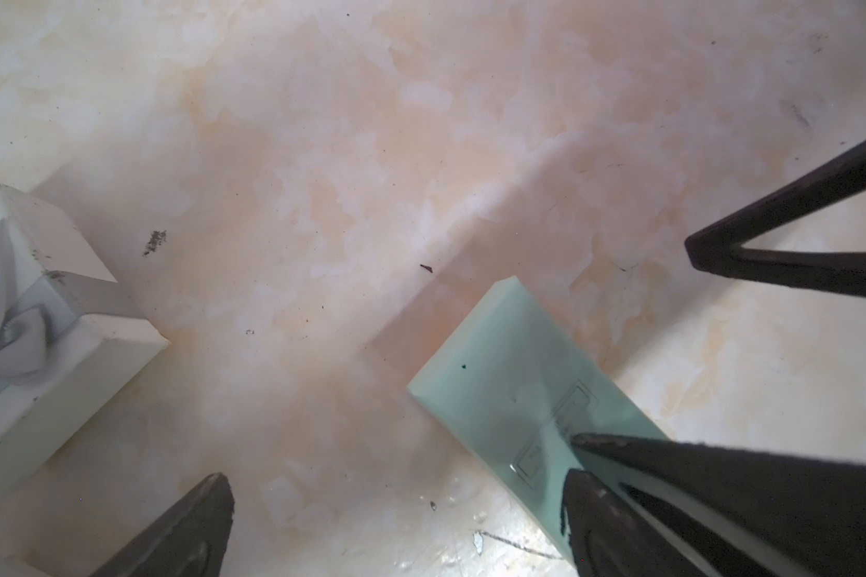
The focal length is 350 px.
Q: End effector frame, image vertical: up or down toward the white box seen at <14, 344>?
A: Camera frame says up.
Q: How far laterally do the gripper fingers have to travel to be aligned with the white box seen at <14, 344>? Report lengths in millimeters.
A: Should be 119mm left.
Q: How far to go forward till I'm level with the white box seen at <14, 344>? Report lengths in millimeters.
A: Close to 29mm.
